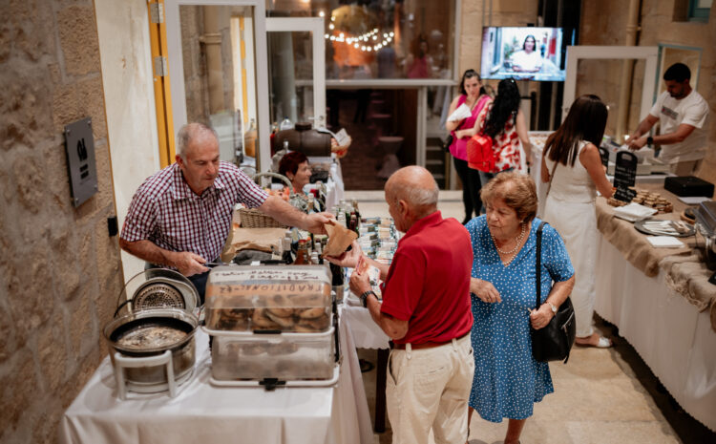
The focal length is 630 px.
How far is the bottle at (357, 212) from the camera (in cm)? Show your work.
Opposite edges: (353, 200), (359, 226)
Real span ~ 15.3 cm
Span in pixels = sqrt((359 - 353)**2 + (226 - 200)**2) = 27 px
Distance from the camera = focal length * real span / span in pixels = 630 * 15.3 / 27 = 357.0 cm
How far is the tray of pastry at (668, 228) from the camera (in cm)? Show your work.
Opposite edges: (634, 226), (695, 229)
Real span ~ 38.1 cm
Span in pixels = sqrt((695 - 634)**2 + (229 - 226)**2) = 61 px
Distance from the camera = focal length * real span / span in pixels = 630 * 38.1 / 61 = 393.5 cm
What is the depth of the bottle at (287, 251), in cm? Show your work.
Opposite edges: (286, 235), (288, 264)
Real span ~ 12.4 cm
Span in pixels = sqrt((288 - 286)**2 + (264 - 235)**2) = 29 px
Distance from the camera = focal length * real span / span in pixels = 630 * 12.4 / 29 = 269.4 cm
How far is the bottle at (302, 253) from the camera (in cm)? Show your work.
Opposite edges: (302, 239), (302, 264)
Real span ~ 11.0 cm
Span in pixels = 264 - 239 = 25 px
Distance from the camera = focal length * real span / span in pixels = 630 * 11.0 / 25 = 277.2 cm
